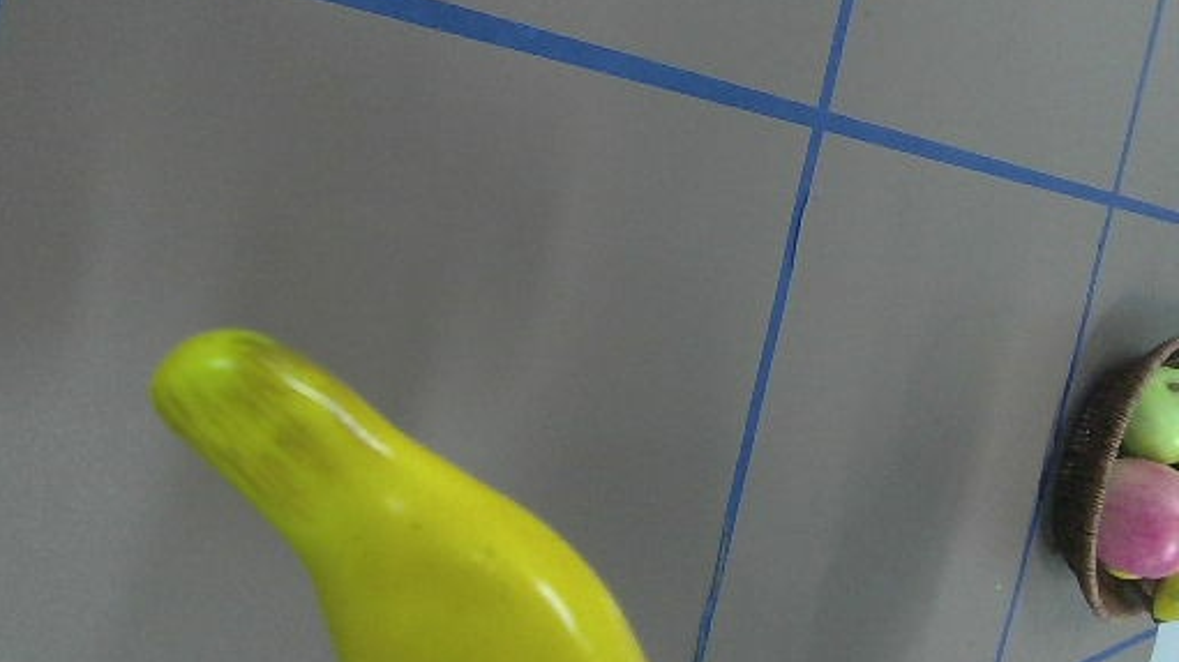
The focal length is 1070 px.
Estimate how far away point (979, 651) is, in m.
0.77
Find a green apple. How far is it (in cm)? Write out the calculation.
Pixel: (1150, 437)
Edges: (1151, 374), (1151, 460)
Apparent size = 460 − 374 = 86 px
Actual size ≈ 6.3 cm
Depth = focal length × actual size / apparent size = 1070 × 6.3 / 86 = 78.4 cm
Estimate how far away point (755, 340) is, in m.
0.52
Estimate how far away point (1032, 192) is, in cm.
68.7
